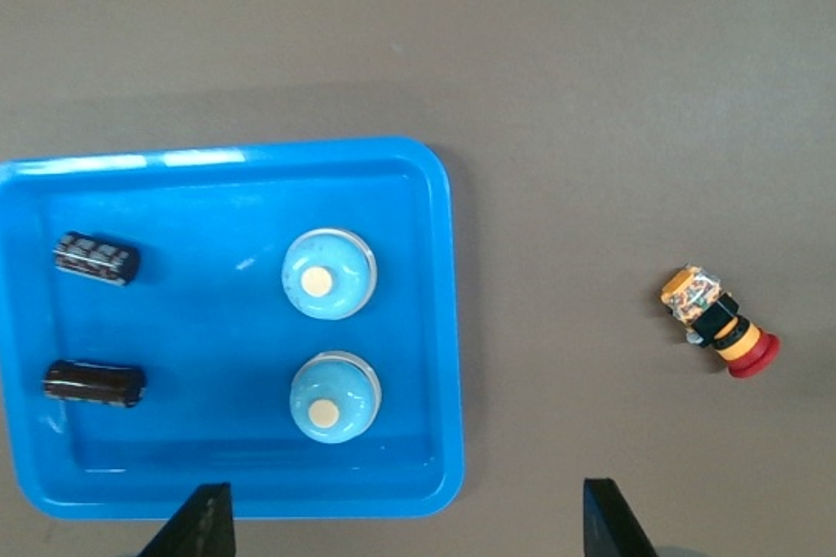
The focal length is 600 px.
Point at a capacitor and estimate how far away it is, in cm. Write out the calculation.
Position in the image: (94, 382)
Endpoints: (43, 379), (142, 388)
Size in pixels = sqrt((142 - 43)**2 + (388 - 379)**2) = 99 px
Real size ~ 6.8 cm
Depth = focal length * real size / size in pixels = 600 * 6.8 / 99 = 41.2 cm
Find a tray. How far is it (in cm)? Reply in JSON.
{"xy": [447, 288], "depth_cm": 39.4}
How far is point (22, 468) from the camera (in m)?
0.436
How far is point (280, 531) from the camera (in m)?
0.462
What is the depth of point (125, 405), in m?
0.424
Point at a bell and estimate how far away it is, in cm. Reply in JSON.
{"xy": [330, 276], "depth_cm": 38.5}
